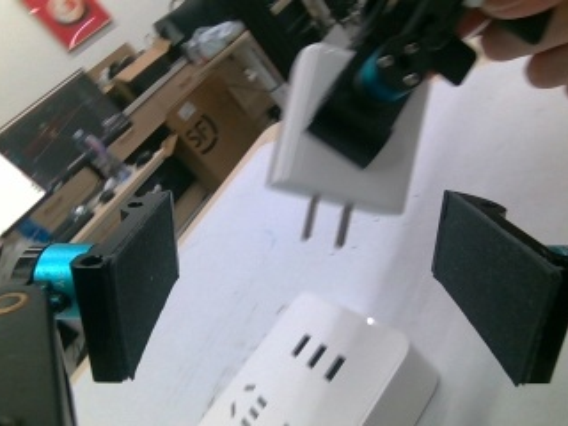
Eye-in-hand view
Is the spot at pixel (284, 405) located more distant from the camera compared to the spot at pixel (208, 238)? No
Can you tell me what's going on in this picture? A white two-pronged plug is being held above a white power strip on a pale tabletop, with black gripper jaws on either side and cluttered shelves behind.
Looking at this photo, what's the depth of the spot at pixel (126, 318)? Somewhere near 7.3 cm.
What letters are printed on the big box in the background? SF, inside a circle
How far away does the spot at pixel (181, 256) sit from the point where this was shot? Maybe 48.2 cm.
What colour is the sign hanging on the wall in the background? Red
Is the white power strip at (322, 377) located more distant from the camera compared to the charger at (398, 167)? Yes
